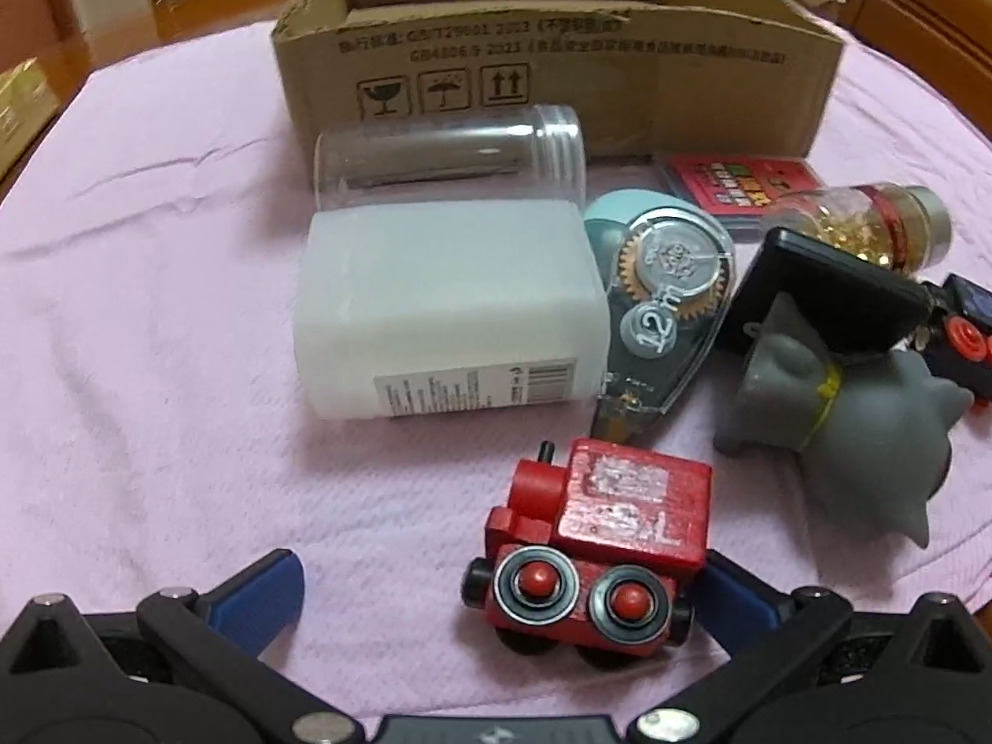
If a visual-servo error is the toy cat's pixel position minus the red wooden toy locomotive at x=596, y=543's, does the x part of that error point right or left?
right
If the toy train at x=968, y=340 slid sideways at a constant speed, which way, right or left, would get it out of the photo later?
left
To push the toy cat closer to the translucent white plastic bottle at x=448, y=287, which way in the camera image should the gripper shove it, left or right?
left
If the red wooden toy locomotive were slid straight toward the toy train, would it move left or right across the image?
right
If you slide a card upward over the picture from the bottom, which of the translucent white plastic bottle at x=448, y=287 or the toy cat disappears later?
the translucent white plastic bottle
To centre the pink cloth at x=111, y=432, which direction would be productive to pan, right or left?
left
